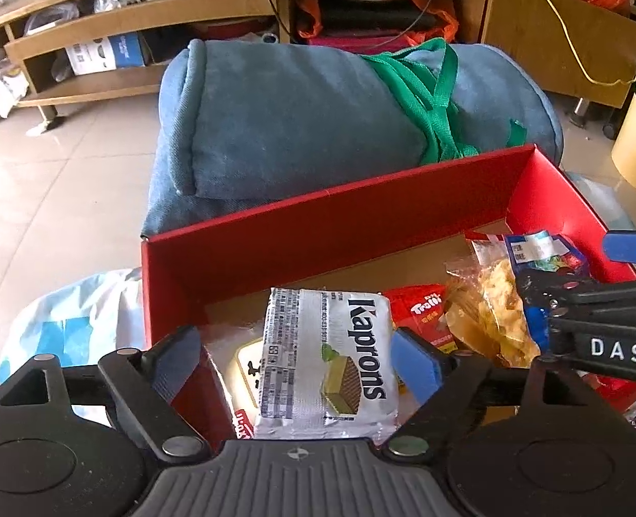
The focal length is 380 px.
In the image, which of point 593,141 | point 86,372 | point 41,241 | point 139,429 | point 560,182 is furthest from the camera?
point 593,141

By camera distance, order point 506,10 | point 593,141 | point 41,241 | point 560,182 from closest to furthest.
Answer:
1. point 560,182
2. point 506,10
3. point 41,241
4. point 593,141

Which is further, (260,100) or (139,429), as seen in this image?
(260,100)

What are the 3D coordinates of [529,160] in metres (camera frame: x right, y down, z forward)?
(0.157, -0.070, 0.246)

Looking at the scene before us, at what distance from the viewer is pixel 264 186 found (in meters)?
0.23

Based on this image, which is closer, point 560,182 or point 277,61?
point 560,182

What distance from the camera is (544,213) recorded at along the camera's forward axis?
24.7 cm

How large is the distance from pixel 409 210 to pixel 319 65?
149mm

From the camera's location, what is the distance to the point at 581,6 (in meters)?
0.49

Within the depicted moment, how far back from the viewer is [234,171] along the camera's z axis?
0.732ft

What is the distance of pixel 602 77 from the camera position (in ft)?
1.98

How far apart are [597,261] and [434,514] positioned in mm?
233

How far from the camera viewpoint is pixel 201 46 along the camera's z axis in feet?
0.89

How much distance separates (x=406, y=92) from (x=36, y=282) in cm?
67.6

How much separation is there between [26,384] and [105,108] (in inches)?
40.32

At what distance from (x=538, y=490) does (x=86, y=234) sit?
74.9 cm

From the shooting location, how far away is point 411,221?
0.25 meters

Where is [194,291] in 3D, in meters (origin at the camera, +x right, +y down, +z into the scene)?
(-0.080, 0.022, 0.239)

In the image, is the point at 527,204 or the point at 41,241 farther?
the point at 41,241

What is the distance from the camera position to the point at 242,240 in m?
0.22

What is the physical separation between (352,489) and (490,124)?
12.39 inches

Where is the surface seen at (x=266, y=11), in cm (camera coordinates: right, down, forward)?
(-8.7, -43.7, 57.4)

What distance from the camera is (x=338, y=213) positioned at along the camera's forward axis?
22.9 cm
